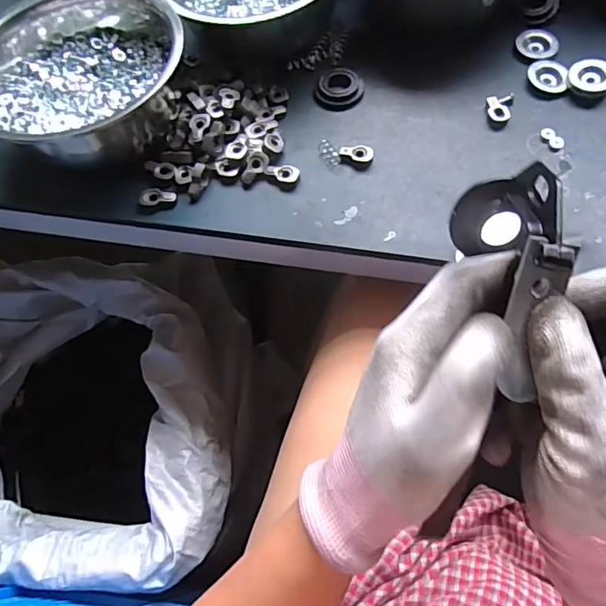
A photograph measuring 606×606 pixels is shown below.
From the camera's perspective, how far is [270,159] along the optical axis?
0.435 m

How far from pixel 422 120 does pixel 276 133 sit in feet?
0.435

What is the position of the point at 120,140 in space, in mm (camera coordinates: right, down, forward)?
(-153, -138, 438)

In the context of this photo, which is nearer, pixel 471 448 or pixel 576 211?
pixel 471 448

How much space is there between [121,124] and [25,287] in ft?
1.070

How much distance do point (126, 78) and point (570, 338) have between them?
0.449m

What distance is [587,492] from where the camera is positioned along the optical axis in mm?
171

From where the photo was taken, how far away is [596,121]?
0.418 m

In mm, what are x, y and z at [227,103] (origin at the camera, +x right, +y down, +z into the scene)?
(-63, -172, 438)

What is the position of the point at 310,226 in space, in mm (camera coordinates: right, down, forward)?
(8, -63, 413)

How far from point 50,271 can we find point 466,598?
0.585 m

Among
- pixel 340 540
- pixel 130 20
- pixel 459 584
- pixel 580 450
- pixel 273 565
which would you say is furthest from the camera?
pixel 130 20

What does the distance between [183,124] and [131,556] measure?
1.399 ft

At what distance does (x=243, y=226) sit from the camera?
1.381 ft

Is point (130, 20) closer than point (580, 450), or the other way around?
point (580, 450)

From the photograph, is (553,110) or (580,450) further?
(553,110)

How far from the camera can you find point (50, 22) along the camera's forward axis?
1.353 ft

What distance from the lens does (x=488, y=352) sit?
0.596 ft

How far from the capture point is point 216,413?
2.066ft

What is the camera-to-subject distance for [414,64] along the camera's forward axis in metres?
0.485

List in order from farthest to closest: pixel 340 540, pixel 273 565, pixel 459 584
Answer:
pixel 459 584
pixel 273 565
pixel 340 540

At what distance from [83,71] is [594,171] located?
46.0cm

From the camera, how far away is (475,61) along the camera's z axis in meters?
0.473
